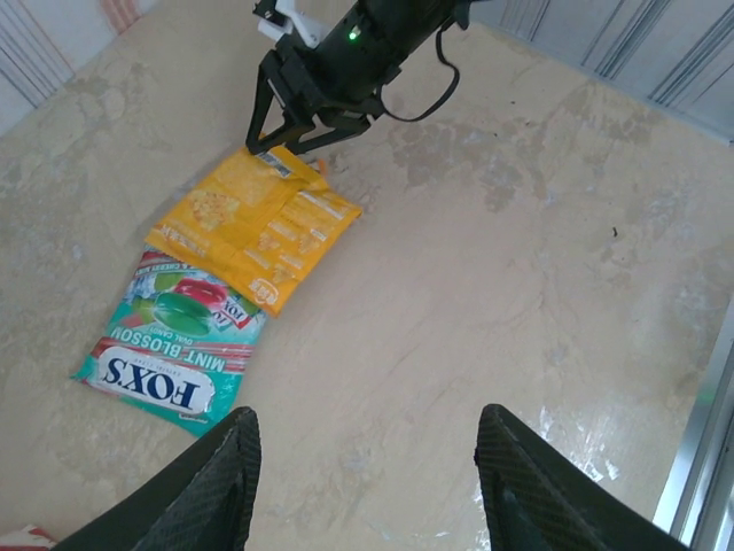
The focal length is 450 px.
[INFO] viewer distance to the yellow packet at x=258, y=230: 39.0 cm
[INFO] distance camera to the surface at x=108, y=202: 43.6 cm
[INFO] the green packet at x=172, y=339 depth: 36.0 cm
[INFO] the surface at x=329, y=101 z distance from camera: 34.2 cm
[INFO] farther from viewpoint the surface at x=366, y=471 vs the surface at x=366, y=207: the surface at x=366, y=207
